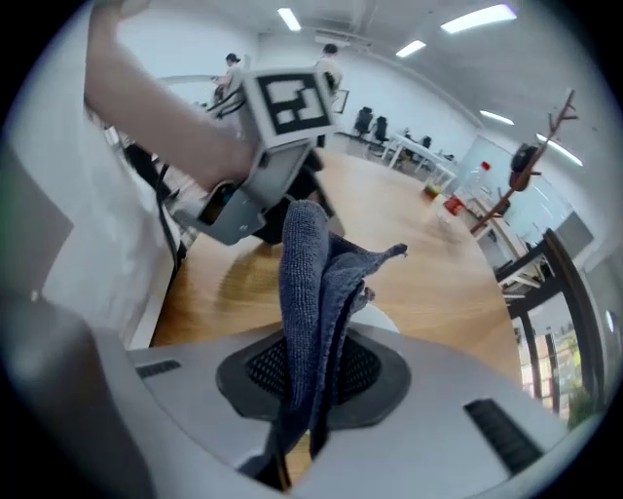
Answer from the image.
> Compare the dark blue cloth at [307, 282] with the surface at [270, 193]: which one is closer to the camera?
the dark blue cloth at [307, 282]
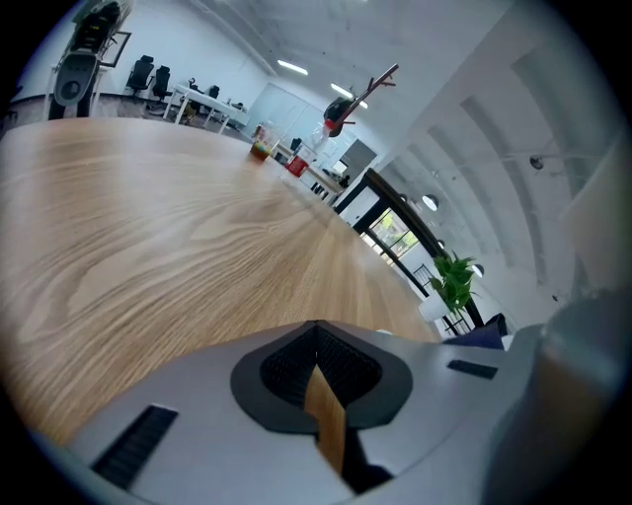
> Compare the surface at [358, 281] with the surface at [398, 303]: which one is closer to the camera?
the surface at [358, 281]
